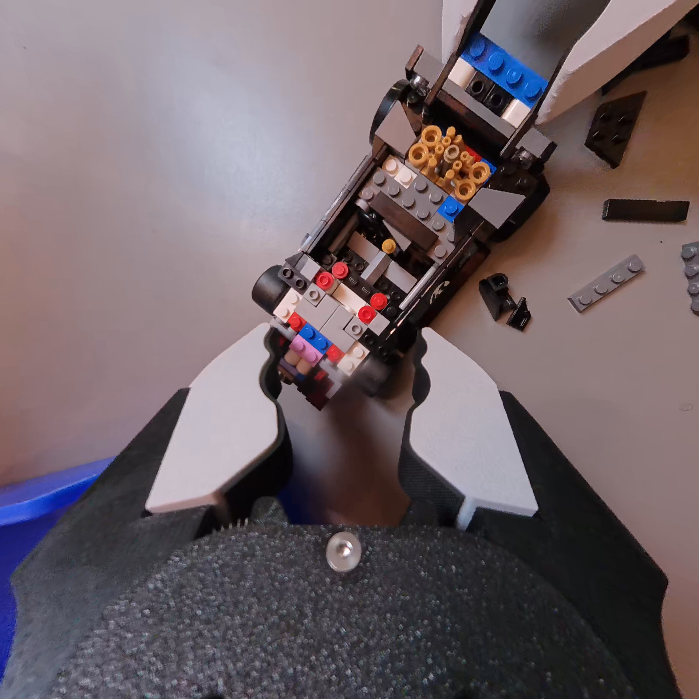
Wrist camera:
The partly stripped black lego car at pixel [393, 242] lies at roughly 131 mm from the camera.
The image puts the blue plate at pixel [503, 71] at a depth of 105 mm.
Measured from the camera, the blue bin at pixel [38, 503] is 81 mm away.
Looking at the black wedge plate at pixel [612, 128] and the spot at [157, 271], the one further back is the spot at [157, 271].
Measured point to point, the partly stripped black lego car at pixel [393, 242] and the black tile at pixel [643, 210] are 114 mm apart.
